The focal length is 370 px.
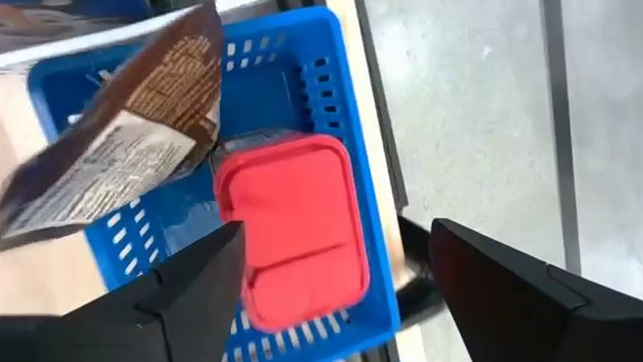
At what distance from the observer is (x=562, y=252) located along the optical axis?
146.4cm

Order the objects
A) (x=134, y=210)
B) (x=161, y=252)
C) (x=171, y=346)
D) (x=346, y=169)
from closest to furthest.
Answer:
(x=171, y=346) → (x=346, y=169) → (x=134, y=210) → (x=161, y=252)

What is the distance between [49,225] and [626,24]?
72.10 inches

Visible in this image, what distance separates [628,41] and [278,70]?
5.655 ft

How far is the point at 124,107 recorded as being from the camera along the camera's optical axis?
8.5 cm

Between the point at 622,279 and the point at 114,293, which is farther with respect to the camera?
the point at 622,279

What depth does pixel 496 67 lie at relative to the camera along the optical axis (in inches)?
48.49

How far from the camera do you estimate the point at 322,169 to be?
0.127 metres

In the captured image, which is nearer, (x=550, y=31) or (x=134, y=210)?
(x=134, y=210)

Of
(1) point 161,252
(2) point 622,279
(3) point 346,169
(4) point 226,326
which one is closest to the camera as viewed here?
(4) point 226,326

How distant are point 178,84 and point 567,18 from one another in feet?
5.174

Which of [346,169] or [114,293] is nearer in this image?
[114,293]

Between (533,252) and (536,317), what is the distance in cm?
157.3

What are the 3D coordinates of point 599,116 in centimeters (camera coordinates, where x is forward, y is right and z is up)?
(140.5, 104.1, 24.1)

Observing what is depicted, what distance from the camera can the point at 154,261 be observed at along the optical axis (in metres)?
0.177

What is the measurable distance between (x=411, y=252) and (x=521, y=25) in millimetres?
1294

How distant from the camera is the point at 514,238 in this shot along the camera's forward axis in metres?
1.384

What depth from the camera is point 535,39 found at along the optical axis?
126.1cm

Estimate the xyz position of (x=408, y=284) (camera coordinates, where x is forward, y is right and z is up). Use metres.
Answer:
(0.219, 0.050, -0.060)

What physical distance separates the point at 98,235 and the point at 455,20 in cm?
124.6

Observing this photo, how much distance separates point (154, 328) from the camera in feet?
0.183

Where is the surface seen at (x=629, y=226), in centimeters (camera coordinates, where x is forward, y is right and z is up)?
(154.9, 126.3, -18.8)

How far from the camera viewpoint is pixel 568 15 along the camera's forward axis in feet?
4.220
